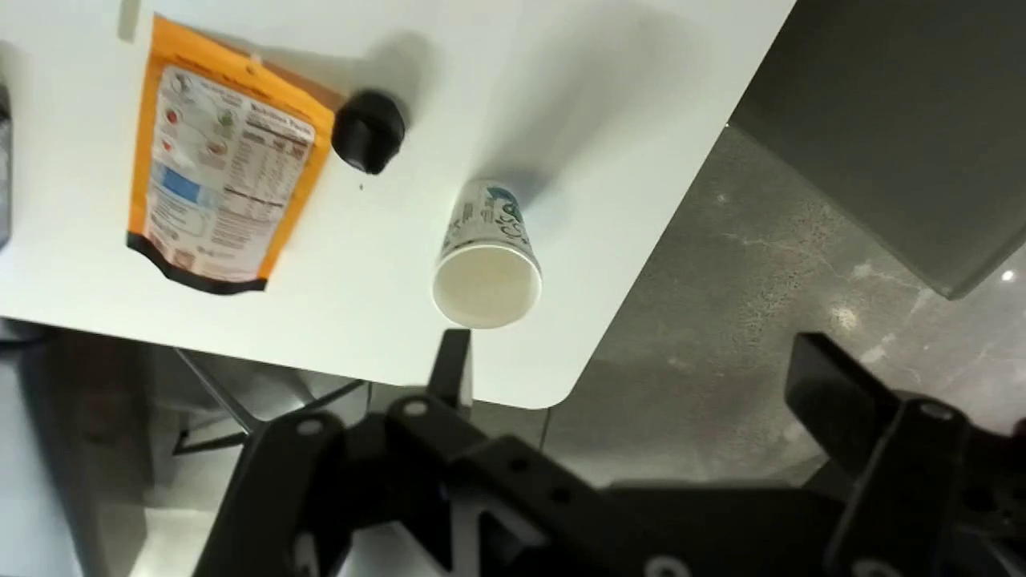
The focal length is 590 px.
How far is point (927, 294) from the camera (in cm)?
163.4
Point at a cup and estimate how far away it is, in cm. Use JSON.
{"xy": [488, 281], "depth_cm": 46.4}
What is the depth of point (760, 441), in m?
2.02
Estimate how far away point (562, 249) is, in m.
0.58
